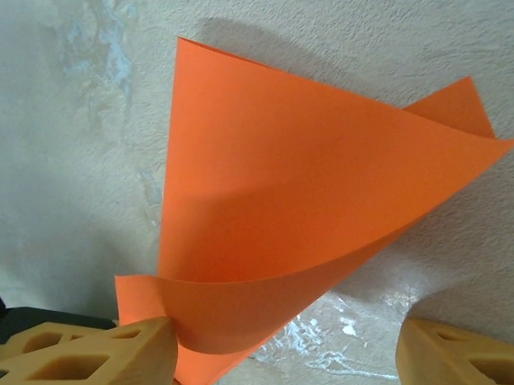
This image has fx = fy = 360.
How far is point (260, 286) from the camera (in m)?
0.095
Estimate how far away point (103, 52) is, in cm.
12.2
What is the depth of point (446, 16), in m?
0.070
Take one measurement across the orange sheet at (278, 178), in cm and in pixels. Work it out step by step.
Real size ≈ 8.2 cm
Opposite edges: (177, 48), (351, 271)
Size in pixels = √((351 - 177)² + (271 - 48)²) = 283 px
